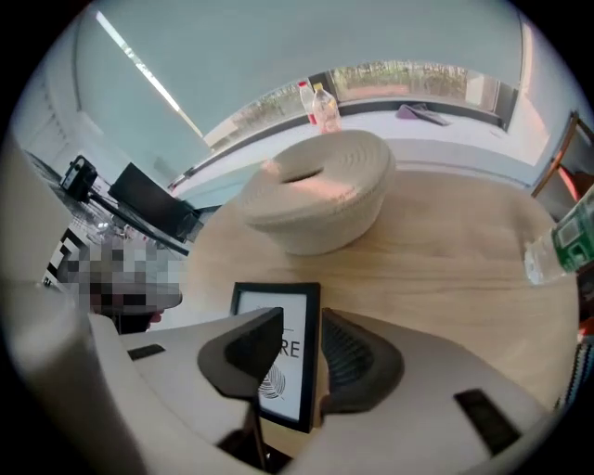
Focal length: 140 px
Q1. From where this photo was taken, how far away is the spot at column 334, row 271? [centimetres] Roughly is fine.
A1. 18 centimetres

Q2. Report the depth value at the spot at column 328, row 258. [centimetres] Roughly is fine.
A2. 19 centimetres

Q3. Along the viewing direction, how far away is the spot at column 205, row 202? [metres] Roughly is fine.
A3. 1.25 metres

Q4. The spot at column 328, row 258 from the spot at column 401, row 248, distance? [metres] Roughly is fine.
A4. 0.10 metres

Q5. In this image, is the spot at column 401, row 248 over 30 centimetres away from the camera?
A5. no

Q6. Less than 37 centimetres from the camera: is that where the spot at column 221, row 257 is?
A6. yes

